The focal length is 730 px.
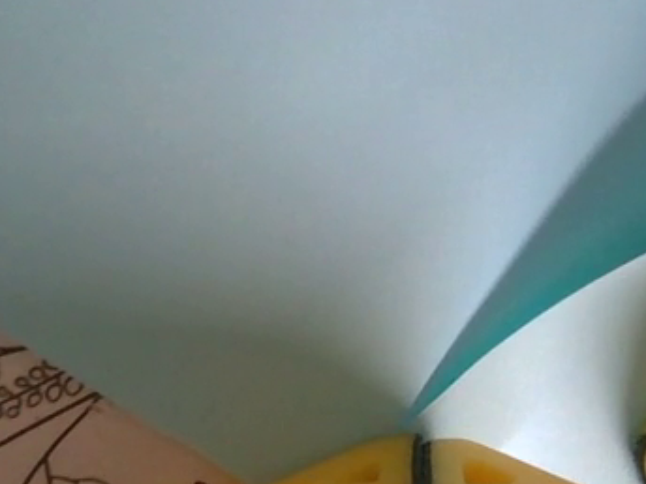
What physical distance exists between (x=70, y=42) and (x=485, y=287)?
0.183 ft

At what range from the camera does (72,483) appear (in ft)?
0.252

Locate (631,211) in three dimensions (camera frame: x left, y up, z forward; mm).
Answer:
(-44, 4, 101)

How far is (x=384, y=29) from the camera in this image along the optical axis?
0.078m

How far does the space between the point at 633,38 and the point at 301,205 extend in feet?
0.170

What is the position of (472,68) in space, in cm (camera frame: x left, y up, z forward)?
(-1.8, 2.1, 8.4)

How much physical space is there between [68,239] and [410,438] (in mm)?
46

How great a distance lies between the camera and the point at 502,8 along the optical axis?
0.084m

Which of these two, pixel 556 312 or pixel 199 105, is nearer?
pixel 199 105

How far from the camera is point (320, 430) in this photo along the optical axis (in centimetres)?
8.8

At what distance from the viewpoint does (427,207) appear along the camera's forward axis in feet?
0.283

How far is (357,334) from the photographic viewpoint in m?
0.086

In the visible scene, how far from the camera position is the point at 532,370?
0.325ft

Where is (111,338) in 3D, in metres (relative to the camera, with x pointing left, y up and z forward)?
(0.020, -0.009, 0.075)

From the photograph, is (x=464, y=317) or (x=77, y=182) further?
(x=464, y=317)

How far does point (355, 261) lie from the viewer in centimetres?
8.4

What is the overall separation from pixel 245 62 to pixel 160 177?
0.014 meters

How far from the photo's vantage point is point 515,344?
0.317 ft

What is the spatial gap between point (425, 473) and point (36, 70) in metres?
0.055

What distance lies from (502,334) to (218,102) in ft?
0.159
